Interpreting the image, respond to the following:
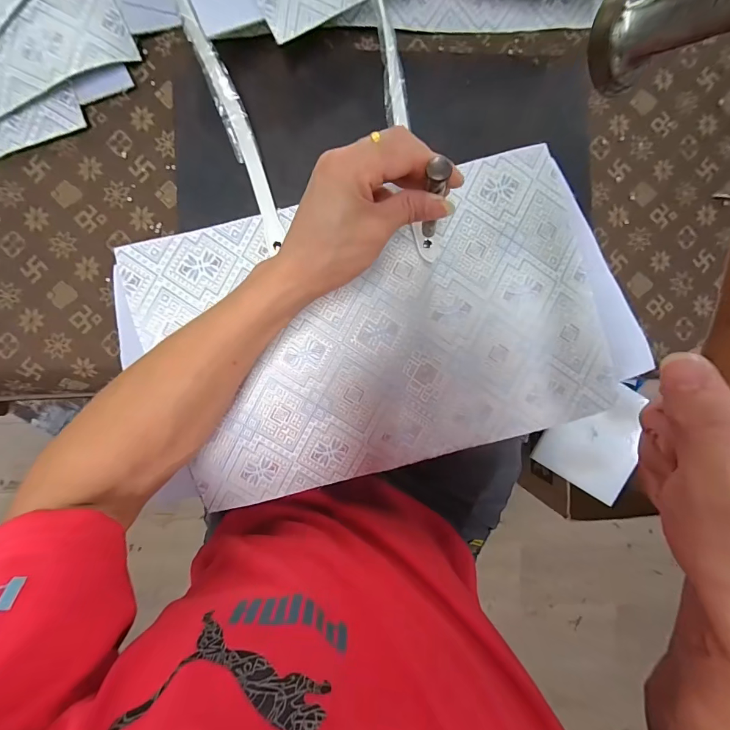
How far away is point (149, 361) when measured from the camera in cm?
25.8

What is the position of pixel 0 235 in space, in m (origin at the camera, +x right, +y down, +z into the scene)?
(-0.333, -0.118, 0.326)

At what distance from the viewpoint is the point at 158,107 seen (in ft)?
1.097

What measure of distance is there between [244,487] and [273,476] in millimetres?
32

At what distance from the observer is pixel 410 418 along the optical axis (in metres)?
0.351

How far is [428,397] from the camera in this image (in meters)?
0.349

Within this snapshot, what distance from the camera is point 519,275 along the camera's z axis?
0.343 m

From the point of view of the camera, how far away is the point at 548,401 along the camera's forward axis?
0.346 metres

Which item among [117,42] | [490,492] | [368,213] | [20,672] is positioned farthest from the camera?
[490,492]

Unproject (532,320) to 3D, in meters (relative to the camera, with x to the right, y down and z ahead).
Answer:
(0.162, -0.043, 0.344)

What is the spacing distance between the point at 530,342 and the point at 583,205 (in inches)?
5.69

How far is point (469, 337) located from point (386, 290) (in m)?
0.092

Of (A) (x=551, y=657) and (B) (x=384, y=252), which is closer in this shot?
(B) (x=384, y=252)

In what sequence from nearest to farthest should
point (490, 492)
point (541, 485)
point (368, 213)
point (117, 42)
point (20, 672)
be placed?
point (20, 672) < point (368, 213) < point (117, 42) < point (490, 492) < point (541, 485)

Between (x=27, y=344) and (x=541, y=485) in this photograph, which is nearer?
(x=27, y=344)

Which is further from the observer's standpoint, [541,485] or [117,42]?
[541,485]

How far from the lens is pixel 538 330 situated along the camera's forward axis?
345 mm

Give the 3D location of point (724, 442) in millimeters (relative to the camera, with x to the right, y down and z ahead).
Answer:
(153, 33, 151)

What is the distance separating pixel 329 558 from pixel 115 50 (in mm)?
481

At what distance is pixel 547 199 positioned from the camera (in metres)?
0.343

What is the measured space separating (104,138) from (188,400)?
0.903 feet

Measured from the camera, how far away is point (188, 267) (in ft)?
1.069

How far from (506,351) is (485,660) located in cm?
24.3
